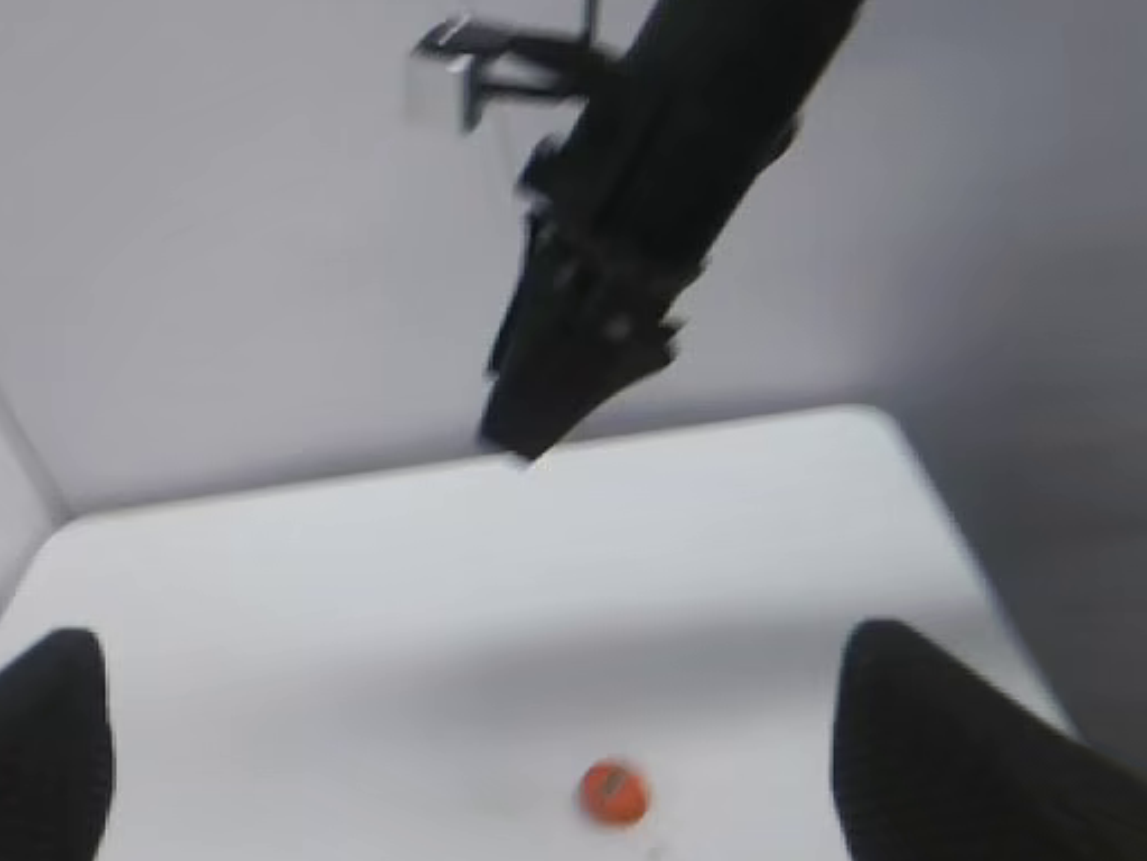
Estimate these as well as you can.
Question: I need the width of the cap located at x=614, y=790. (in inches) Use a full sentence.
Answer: The true width of the cap located at x=614, y=790 is 1.3 inches.

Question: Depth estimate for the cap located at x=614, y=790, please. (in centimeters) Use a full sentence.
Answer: The distance between the lens and the cap located at x=614, y=790 is 48.9 centimeters.

